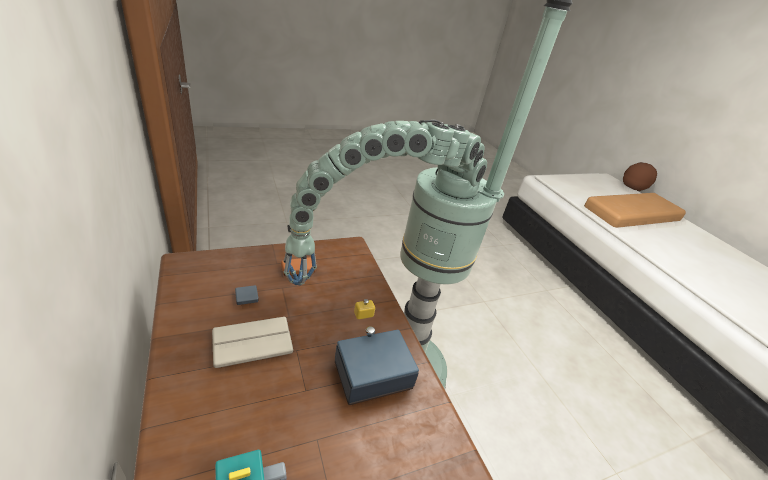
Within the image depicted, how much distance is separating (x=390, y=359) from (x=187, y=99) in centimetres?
298.4

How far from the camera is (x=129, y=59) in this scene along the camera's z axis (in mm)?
1708

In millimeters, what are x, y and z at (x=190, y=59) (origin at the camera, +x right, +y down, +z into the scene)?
(-2073, -1933, 4098)

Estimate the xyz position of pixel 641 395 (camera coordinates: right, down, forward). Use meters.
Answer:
(1.545, 0.933, 2.296)

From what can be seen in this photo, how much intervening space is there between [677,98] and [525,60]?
201.8cm

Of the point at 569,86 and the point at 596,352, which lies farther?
the point at 569,86

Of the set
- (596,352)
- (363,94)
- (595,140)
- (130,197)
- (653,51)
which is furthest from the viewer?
(363,94)

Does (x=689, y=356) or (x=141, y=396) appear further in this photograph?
(x=689, y=356)

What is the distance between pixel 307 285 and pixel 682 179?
11.489 ft

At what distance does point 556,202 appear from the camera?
312.1 cm

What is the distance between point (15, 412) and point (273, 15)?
447.3 cm

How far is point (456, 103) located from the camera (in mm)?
5557

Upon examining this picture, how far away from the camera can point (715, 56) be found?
301.0cm

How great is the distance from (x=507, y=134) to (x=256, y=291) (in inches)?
38.32

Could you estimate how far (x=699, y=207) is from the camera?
3203 millimetres

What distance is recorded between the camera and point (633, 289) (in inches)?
101.56

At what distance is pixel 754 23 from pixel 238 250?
385.6 centimetres

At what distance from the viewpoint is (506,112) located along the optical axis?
5.241 meters

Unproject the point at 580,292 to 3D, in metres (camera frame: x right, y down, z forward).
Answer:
(1.558, 0.416, 3.033)

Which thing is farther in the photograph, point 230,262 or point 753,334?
point 753,334

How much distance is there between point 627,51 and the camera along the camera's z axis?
3.644m

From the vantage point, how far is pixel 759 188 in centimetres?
283.3

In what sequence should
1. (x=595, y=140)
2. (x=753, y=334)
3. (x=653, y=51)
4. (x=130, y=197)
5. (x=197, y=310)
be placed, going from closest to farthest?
(x=197, y=310) < (x=130, y=197) < (x=753, y=334) < (x=653, y=51) < (x=595, y=140)
